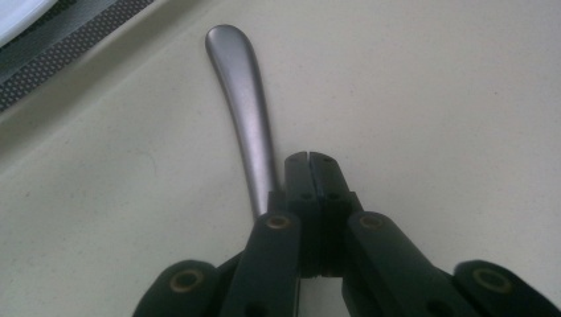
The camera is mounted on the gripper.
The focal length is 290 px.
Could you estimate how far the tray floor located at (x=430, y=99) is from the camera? 13.3 centimeters
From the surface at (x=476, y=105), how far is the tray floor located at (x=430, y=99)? 2.4 centimeters
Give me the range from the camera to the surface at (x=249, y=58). 12.3 centimeters
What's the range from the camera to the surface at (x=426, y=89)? 13.4 centimeters
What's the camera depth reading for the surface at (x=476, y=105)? 13.6 centimeters
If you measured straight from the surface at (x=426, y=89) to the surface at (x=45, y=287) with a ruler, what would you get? 17.0 centimeters
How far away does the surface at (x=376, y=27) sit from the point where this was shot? 13.7 centimeters
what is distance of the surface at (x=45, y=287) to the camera 9.6 centimeters
